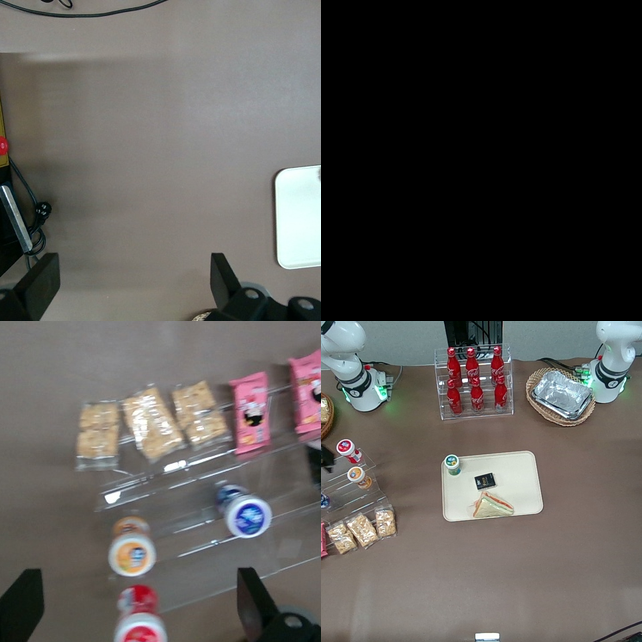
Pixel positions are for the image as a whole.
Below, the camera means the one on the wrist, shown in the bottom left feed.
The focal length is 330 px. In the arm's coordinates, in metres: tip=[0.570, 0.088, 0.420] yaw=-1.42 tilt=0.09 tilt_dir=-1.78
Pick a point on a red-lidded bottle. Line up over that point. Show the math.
Red-lidded bottle: at (140, 633)
Spot straight below the gripper: (137, 449)
Error right in the image: about -0.004 m
Error up in the image: about -0.182 m
Image right, in the arm's axes = (cos(yaw), sin(yaw)) = (cos(-1.42), sin(-1.42)) = (0.150, -0.989)
Image up, in the arm's axes = (-sin(yaw), cos(yaw)) = (0.989, 0.150)
Move = error right * image right + error up * image up = -0.004 * (0.150, -0.989) + (-0.182) * (0.989, 0.150) = (-0.181, -0.023) m
Goal = tip + move = (0.570, 0.088) + (-0.181, -0.023) = (0.389, 0.065) m
Distance to move = sqrt((-0.181)^2 + (-0.023)^2) = 0.182 m
Lined up before the move (within 0.02 m)? 0.182 >= 0.02, so no
